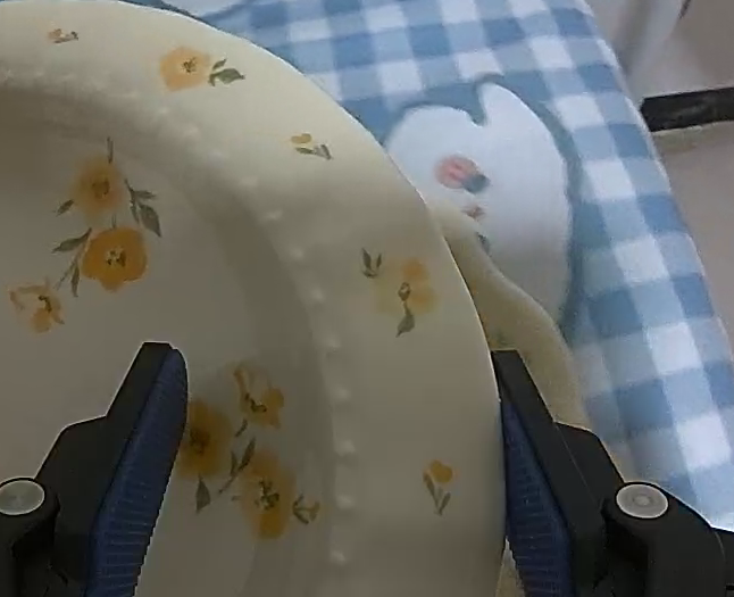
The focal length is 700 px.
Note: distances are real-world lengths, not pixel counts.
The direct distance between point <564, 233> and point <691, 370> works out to 57 millimetres.
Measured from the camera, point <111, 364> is 132 millimetres away.
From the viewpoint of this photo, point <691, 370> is 187 millimetres away.
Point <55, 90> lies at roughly 129 millimetres from the camera.
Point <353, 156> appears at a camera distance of 119 millimetres.
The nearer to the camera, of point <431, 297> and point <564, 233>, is point <431, 297>.
